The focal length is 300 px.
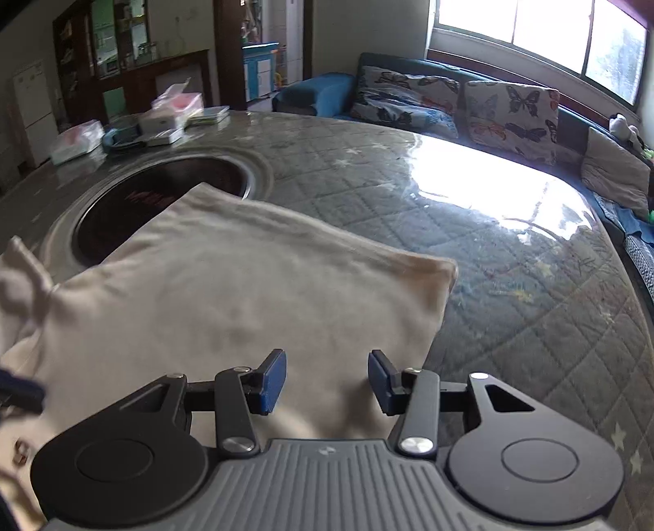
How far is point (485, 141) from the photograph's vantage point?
138.3cm

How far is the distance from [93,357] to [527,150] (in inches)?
75.60

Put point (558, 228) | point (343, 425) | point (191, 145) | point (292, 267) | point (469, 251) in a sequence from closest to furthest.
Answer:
point (343, 425), point (292, 267), point (469, 251), point (558, 228), point (191, 145)

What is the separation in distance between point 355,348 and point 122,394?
148mm

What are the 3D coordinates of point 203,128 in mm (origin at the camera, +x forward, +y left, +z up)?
(469, 230, 292)

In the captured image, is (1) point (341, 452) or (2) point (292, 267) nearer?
(1) point (341, 452)

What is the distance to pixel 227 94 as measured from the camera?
2.095 meters

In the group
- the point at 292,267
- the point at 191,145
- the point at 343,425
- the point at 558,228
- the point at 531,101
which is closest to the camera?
the point at 343,425

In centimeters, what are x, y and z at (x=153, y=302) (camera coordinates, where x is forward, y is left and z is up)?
(19.5, 12.8, -1.3)

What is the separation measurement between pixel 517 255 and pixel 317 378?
0.221 metres

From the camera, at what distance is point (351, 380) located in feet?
0.526

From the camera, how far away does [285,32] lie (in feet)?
9.856

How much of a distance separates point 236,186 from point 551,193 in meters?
0.448

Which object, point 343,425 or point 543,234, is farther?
point 543,234

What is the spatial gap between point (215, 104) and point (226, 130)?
2296mm

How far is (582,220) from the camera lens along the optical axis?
30.7 cm

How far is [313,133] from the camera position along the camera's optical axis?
16.80 inches

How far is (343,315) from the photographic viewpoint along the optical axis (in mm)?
191

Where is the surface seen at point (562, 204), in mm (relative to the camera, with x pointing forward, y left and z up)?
(333, -348, 121)

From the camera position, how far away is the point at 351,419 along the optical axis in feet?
0.473

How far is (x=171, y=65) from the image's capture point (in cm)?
157.9

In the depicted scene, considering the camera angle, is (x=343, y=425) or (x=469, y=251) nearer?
(x=343, y=425)

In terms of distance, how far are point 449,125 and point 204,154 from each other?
143.6 centimetres
